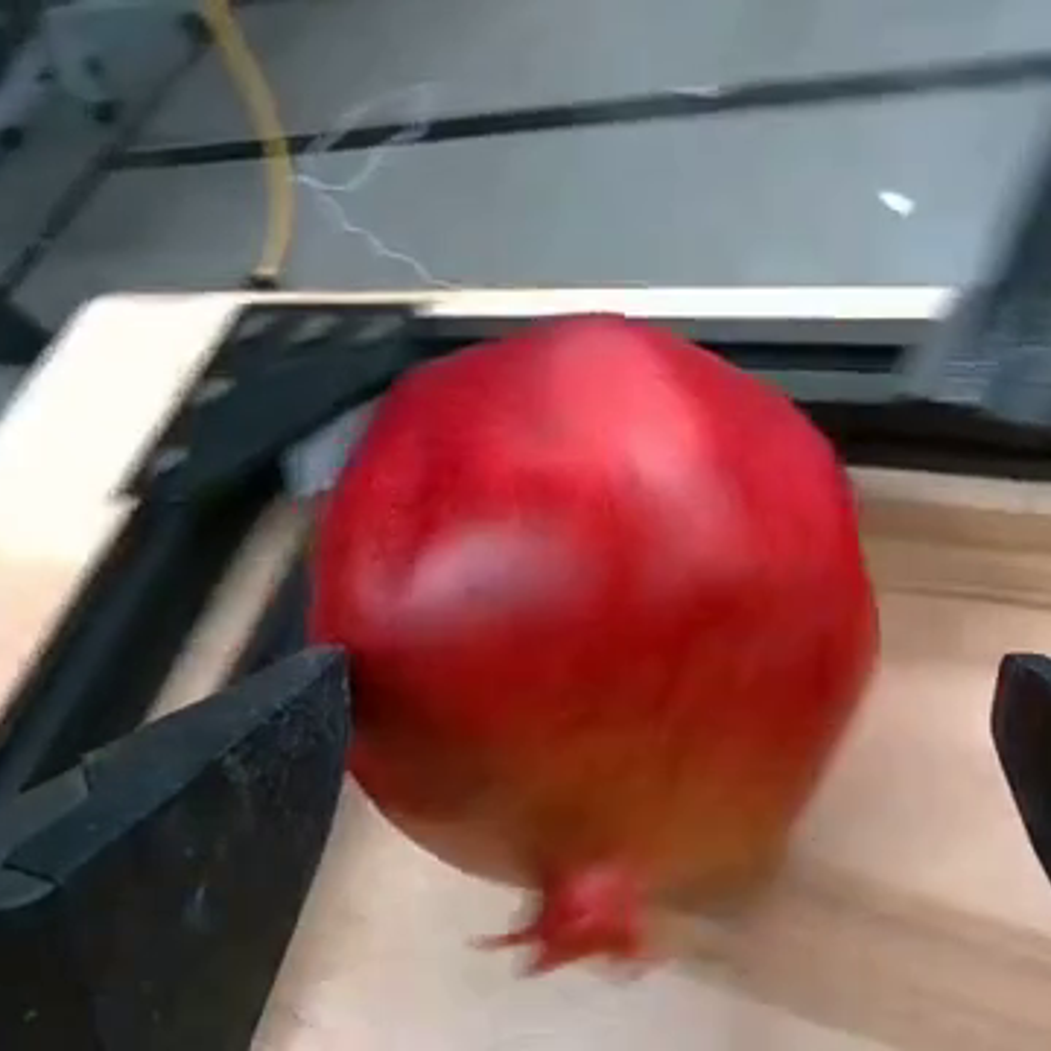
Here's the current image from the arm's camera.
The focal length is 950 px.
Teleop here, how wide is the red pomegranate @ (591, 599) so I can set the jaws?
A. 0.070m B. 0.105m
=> A.
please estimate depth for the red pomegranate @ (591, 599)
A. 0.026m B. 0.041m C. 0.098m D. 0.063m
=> C.
